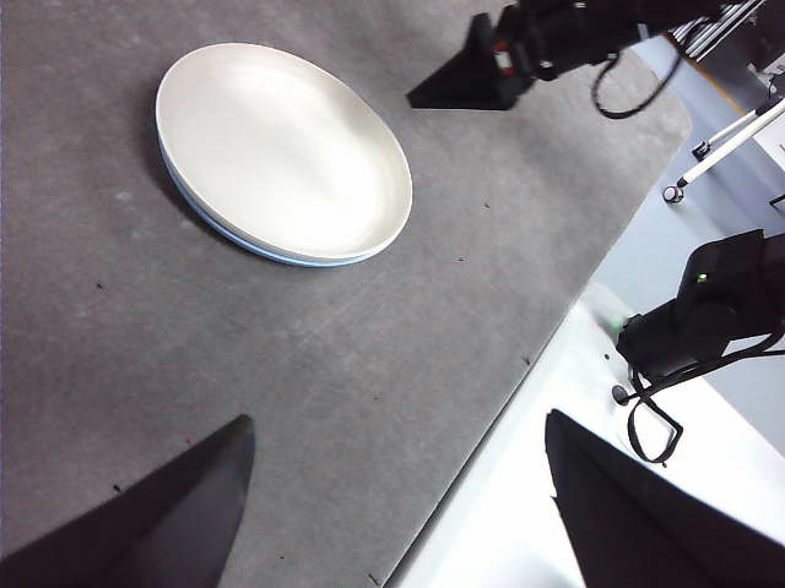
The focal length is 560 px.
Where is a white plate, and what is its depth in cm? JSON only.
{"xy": [282, 154], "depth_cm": 45.4}
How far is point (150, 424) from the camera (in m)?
0.32
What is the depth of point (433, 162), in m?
0.54
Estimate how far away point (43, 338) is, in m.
0.32
